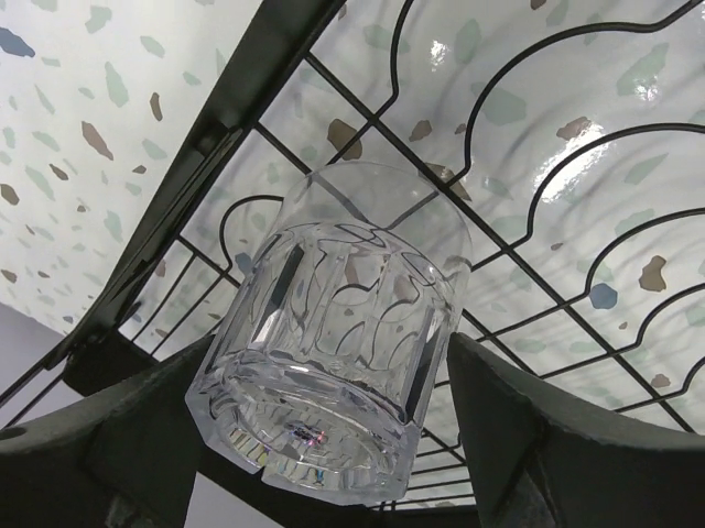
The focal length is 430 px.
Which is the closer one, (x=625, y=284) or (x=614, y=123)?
(x=614, y=123)

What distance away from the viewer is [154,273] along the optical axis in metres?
0.286

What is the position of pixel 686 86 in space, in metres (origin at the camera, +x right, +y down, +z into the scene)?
(0.102, -0.056, 0.132)

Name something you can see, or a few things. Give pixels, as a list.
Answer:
- clear ribbed tumbler (353,286)
- tray wires (532,211)

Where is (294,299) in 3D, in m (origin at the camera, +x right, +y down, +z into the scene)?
(-0.017, 0.008, 0.112)

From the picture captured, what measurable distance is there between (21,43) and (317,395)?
0.230m

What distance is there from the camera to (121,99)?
208 mm

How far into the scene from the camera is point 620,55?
132 millimetres

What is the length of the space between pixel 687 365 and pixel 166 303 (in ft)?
1.021

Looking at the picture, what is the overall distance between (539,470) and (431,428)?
0.234 metres

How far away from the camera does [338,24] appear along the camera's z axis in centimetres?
15.1

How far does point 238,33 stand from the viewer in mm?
169

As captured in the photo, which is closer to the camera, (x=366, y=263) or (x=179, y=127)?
(x=366, y=263)

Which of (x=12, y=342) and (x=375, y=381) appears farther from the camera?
(x=12, y=342)

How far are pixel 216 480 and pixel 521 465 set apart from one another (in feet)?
0.974

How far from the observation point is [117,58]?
0.636 feet

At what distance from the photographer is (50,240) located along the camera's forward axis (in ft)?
1.019

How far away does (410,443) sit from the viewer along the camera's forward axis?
0.362 feet
